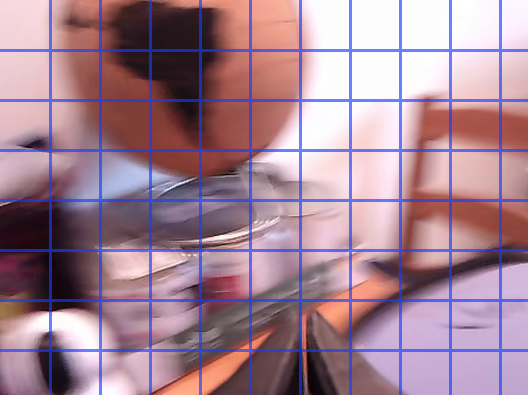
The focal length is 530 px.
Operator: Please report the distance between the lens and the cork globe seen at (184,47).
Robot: 0.444 m.
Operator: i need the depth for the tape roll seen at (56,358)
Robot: 0.437 m.
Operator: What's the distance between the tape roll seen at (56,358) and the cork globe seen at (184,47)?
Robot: 0.276 m.
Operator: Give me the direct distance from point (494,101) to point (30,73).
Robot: 0.764 m.
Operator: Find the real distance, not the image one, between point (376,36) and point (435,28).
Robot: 0.119 m.
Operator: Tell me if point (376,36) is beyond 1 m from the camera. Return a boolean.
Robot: False
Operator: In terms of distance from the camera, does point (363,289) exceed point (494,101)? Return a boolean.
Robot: False
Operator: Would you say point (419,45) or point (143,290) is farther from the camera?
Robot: Point (419,45).
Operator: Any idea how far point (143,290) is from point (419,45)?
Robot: 0.589 m.
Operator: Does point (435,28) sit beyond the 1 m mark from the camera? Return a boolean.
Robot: False
